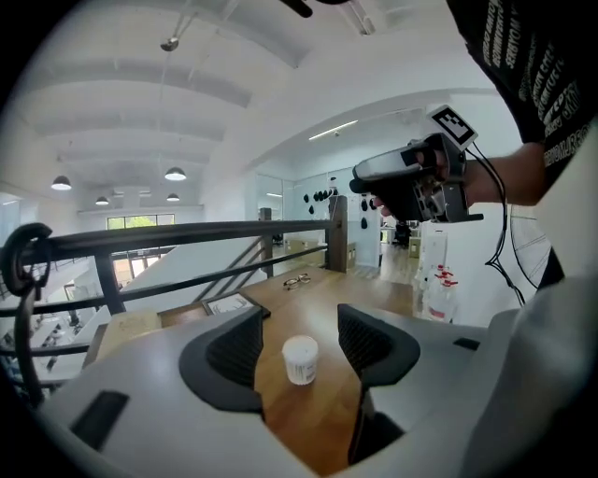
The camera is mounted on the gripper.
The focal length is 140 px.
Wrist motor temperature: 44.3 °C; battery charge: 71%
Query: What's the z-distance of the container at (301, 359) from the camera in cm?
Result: 17 cm
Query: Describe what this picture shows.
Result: A wide-angle view past two black gripper fingers shows a small white tub and a pair of glasses on a table beside a railing, with a person's arm holding a device at the right in a bright white building.
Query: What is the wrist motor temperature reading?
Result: 44.3 °C
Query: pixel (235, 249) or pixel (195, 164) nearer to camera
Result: pixel (235, 249)
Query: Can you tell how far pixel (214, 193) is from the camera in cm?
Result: 425 cm
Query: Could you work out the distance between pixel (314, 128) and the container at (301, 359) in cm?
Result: 198 cm
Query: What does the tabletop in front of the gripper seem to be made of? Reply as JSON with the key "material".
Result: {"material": "wood"}
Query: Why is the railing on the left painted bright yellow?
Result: The railing on the left isn't yellow; it is dark, close to black.
